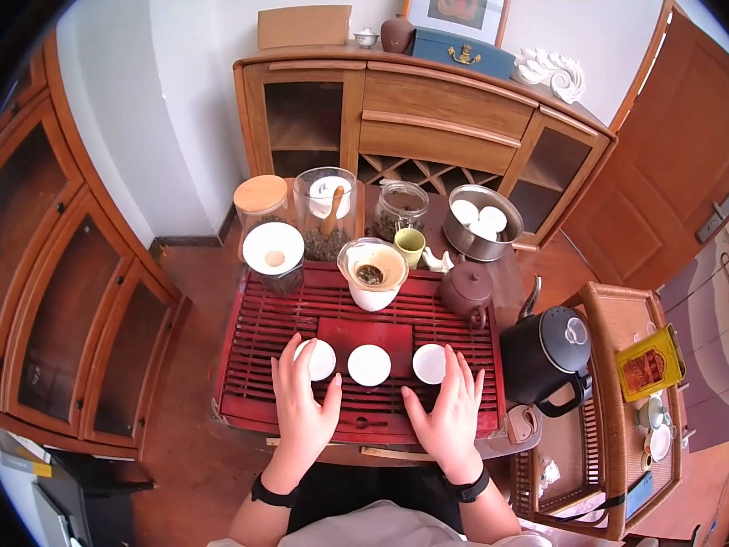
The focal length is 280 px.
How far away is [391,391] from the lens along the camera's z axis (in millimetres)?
363

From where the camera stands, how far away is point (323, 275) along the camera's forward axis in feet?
1.544

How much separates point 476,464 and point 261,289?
1.352 ft

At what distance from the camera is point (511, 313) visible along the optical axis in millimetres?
496

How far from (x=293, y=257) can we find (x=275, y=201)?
13.8 cm

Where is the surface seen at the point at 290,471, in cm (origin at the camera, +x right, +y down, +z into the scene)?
(-9.6, 23.7, 27.1)

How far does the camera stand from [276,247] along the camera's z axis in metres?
0.392

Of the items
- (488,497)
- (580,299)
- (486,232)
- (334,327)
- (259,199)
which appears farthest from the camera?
(580,299)

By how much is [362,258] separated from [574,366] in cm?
33.6

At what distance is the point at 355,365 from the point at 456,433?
152 mm

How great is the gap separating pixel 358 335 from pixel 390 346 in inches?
1.91

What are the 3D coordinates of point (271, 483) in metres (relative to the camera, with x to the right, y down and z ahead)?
(-0.123, 0.258, 0.264)

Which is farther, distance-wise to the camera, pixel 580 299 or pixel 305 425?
pixel 580 299

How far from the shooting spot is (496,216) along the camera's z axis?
0.572 m

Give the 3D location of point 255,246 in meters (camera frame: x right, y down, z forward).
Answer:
(-0.152, -0.039, 0.371)

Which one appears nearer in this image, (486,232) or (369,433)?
(369,433)

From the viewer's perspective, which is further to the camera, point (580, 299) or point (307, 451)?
point (580, 299)

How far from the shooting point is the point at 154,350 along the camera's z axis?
94.9 centimetres

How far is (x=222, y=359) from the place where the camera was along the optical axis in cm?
37.0

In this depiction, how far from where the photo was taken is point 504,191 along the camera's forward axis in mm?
1010

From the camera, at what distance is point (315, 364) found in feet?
1.071

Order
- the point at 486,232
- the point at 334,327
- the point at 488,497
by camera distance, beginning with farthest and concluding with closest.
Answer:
the point at 486,232 > the point at 334,327 > the point at 488,497

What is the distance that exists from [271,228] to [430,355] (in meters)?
0.283
